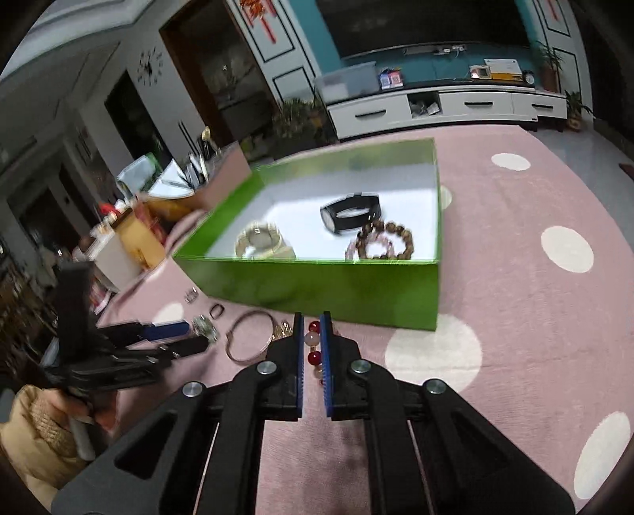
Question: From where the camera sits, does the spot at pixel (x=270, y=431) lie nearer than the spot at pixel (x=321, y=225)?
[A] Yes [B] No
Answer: A

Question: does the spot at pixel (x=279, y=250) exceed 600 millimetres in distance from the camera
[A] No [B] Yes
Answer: A

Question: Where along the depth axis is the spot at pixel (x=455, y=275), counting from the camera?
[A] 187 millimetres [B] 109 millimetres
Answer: A

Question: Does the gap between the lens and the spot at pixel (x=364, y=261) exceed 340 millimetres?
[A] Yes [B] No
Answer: B

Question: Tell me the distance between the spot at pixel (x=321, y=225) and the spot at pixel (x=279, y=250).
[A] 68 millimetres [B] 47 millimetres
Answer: A

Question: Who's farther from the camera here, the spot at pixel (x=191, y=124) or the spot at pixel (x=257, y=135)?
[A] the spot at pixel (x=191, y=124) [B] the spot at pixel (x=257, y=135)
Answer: B

